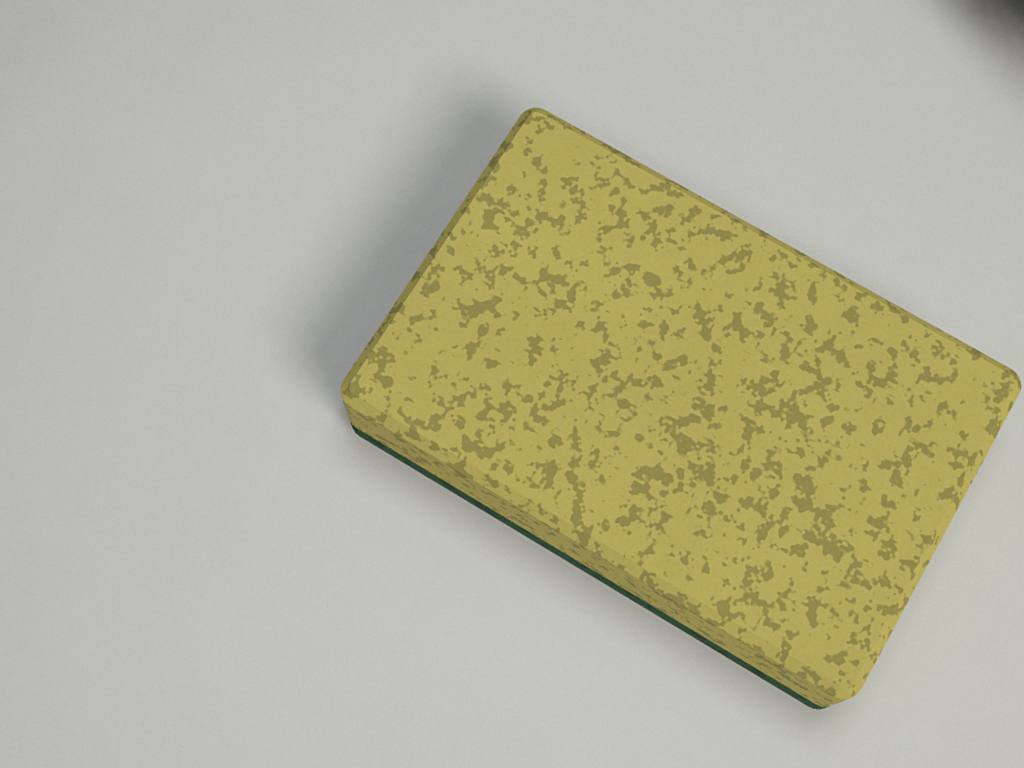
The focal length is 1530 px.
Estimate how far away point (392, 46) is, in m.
0.35
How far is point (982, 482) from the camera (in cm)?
32.1
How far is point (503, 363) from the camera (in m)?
0.30
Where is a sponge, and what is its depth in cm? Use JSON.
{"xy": [681, 407], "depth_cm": 29.7}
